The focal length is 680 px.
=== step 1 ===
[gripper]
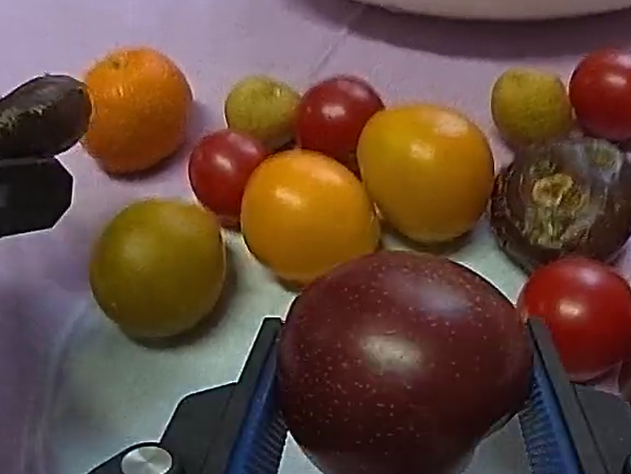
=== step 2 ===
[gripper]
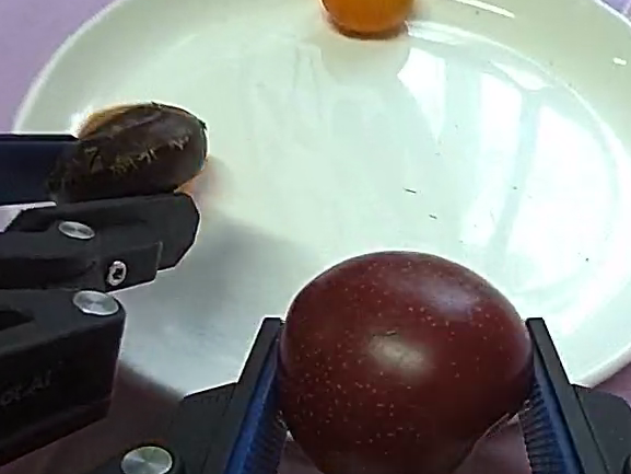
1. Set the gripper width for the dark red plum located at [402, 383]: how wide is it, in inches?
1.5
